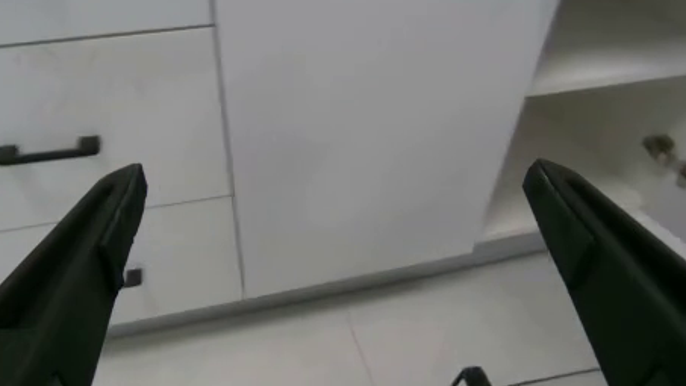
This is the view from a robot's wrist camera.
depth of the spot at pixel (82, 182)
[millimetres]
The depth is 533 millimeters.
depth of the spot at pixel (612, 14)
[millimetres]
The depth is 917 millimeters.
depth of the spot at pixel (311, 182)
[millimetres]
The depth is 645 millimeters.
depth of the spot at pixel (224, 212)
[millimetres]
The depth is 629 millimeters.
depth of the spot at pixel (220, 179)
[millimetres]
The depth is 594 millimeters.
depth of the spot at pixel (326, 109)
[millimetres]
The depth is 584 millimeters.
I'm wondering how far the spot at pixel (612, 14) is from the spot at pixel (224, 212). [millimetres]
765 millimeters or so.
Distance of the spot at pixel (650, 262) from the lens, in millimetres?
92 millimeters or so.
